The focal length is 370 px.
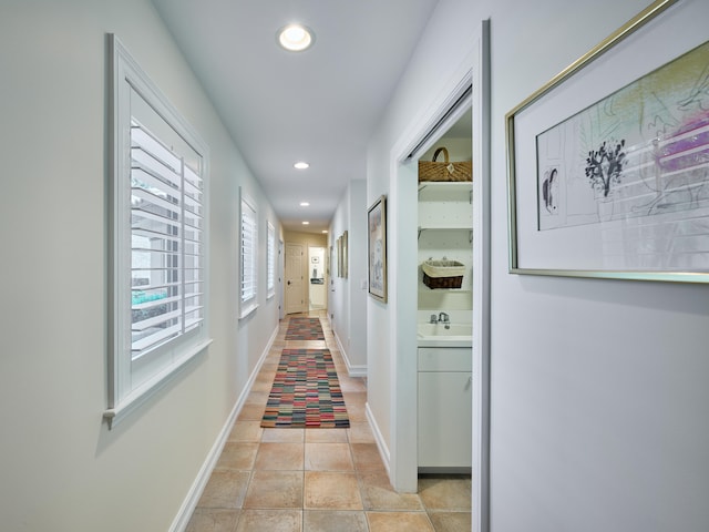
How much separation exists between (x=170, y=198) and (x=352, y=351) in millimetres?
3403

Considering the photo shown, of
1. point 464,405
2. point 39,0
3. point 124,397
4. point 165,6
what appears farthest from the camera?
point 464,405

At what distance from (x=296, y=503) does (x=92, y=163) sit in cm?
201

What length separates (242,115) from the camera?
275 cm

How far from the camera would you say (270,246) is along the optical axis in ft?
21.4

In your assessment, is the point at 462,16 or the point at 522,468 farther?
the point at 462,16

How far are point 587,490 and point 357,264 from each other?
420 centimetres

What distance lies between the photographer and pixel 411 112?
2.00 metres

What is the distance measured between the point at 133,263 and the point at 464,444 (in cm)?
215

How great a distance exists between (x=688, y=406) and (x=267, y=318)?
5.75 meters

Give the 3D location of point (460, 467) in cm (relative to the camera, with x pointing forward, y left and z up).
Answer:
(238, -68, -128)

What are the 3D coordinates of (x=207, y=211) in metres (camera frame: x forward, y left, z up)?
(2.40, 0.94, 0.35)

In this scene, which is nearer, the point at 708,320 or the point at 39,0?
the point at 708,320

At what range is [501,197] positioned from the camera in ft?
3.45

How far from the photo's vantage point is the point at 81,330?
42.6 inches

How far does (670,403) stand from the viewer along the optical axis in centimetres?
56

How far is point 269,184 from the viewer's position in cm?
502

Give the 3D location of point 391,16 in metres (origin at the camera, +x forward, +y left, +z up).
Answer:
(1.65, -0.16, 1.10)

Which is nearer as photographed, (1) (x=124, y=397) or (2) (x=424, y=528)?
(1) (x=124, y=397)

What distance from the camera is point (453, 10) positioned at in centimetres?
141

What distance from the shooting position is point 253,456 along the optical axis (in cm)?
270

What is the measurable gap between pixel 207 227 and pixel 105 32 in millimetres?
1298

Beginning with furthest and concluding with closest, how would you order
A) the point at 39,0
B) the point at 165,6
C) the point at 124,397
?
1. the point at 165,6
2. the point at 124,397
3. the point at 39,0
